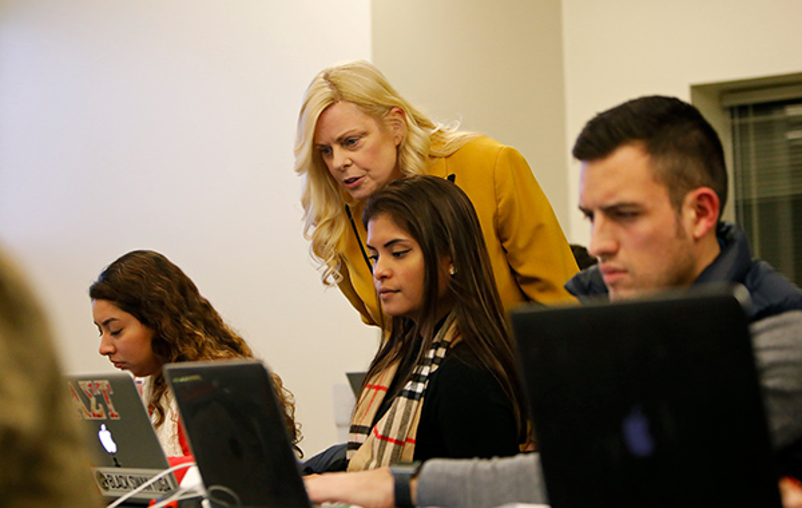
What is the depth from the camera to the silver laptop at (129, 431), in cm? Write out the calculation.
Opposite edges: (91, 374), (146, 504)
Physical size parallel to the image plane: about 14.7 cm
Size in the image = sqrt((146 - 91)^2 + (504 - 374)^2) = 141 px
Focal length: about 2930 px
Depth = focal length * physical size / size in the image = 2930 * 14.7 / 141 = 305.5 cm
